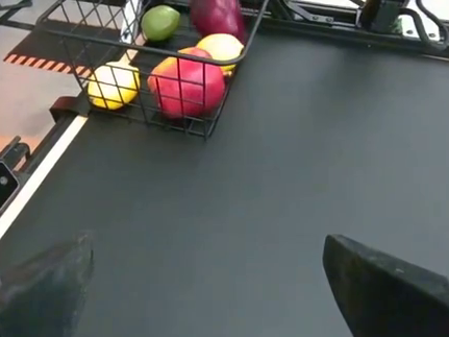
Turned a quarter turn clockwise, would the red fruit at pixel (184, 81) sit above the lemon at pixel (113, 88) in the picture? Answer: no
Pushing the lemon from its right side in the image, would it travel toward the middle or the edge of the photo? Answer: the edge
